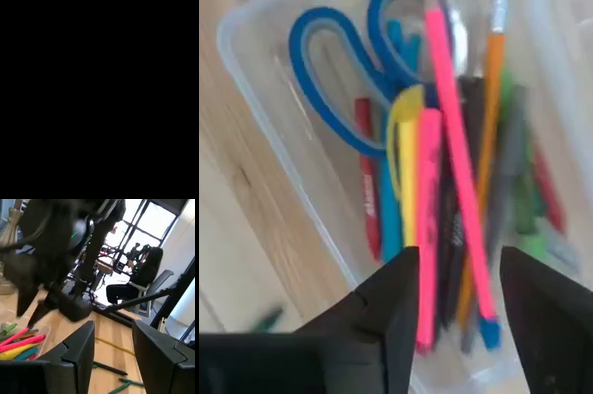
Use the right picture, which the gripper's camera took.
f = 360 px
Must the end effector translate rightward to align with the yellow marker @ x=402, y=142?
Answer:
no
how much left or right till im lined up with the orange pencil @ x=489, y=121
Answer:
1.7 cm right
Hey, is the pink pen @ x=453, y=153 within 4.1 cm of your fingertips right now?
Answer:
no
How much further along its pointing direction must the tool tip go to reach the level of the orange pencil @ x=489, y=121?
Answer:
6.6 cm
